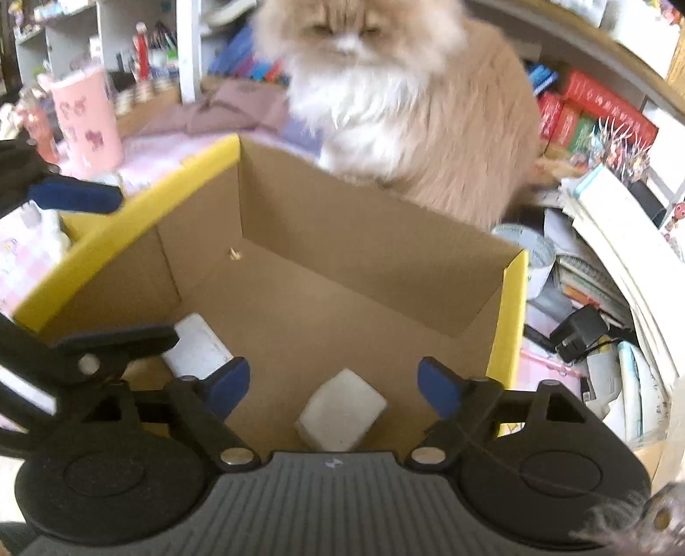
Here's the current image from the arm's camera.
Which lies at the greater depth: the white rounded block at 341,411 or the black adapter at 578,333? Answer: The black adapter
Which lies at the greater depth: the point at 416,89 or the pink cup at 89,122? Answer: The pink cup at 89,122
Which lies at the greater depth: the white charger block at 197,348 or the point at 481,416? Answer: The white charger block at 197,348
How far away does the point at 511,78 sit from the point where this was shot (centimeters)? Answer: 25.1 centimeters
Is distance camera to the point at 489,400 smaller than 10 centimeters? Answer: Yes
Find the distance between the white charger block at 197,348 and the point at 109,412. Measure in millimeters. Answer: 155 millimeters
